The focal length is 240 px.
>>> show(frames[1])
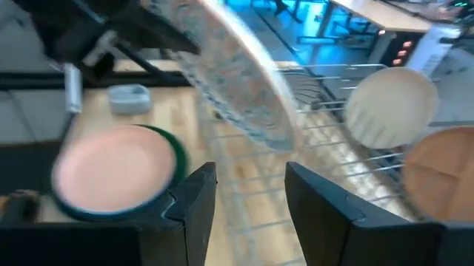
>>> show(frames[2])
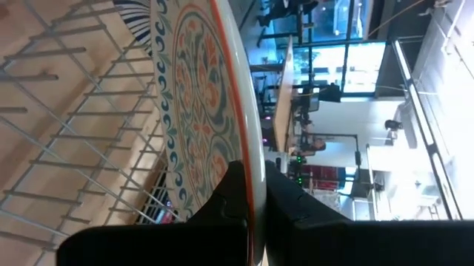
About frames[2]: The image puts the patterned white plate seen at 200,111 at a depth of 15.1 centimetres.
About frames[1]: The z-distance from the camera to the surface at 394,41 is 285.7 centimetres.
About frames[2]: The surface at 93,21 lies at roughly 34.1 centimetres from the camera.
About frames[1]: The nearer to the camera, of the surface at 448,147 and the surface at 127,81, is the surface at 448,147.
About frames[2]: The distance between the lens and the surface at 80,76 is 32.5 centimetres.
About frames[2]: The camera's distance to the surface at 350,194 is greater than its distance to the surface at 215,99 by 475.3 centimetres.
